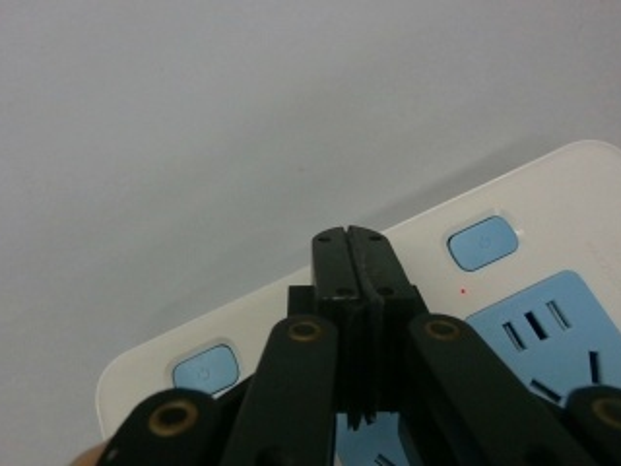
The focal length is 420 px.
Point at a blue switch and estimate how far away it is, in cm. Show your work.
Pixel: (482, 241)
Opposite edges: (452, 258), (511, 228)
Size in the image = √((511 − 452)² + (258 − 228)²) = 66 px
Real size ≈ 1.9 cm
Distance = focal length × real size / size in the image = 420 × 1.9 / 66 = 12.1 cm
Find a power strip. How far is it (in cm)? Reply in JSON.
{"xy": [581, 224], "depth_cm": 11.6}
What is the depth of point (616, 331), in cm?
10.5
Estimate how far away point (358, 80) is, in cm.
17.7
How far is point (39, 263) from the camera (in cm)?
16.4
